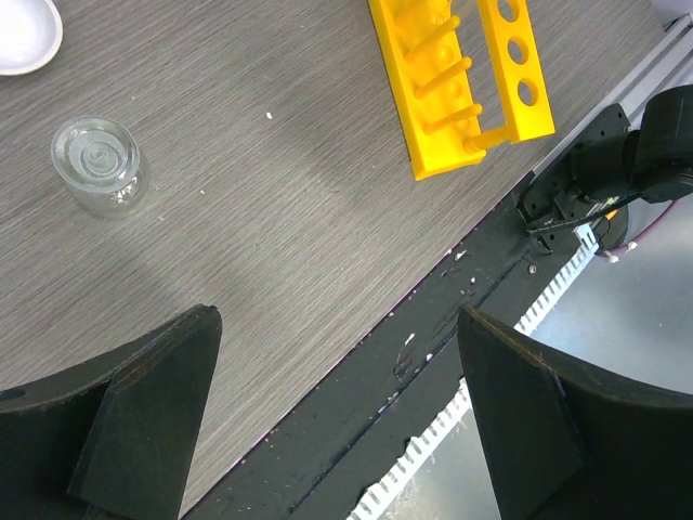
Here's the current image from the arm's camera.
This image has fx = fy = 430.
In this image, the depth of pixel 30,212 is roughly 0.269 m.
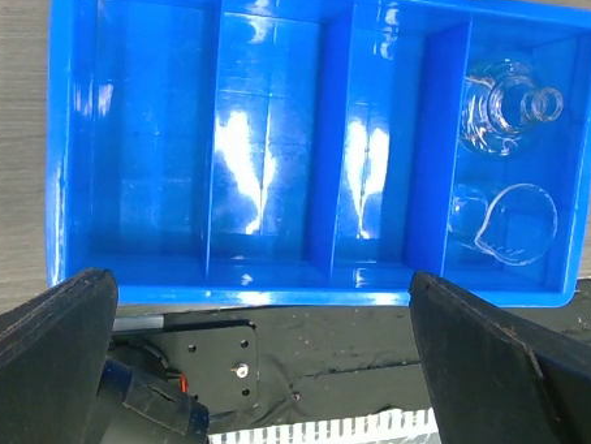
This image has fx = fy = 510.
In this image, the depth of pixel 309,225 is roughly 0.393 m.
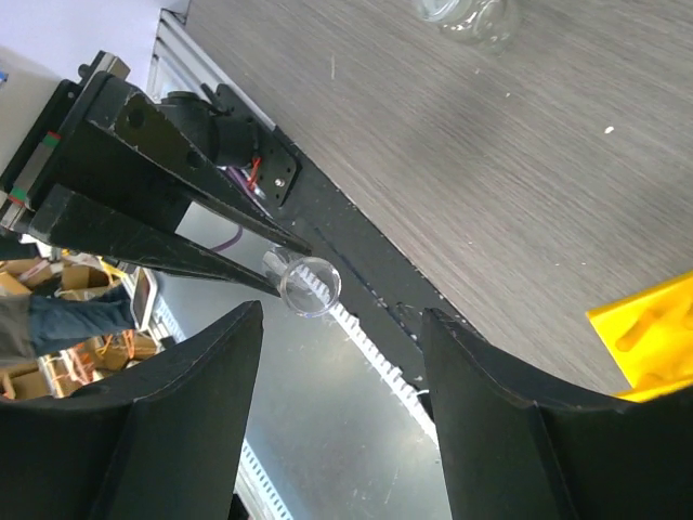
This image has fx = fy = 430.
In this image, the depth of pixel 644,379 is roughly 0.286 m.
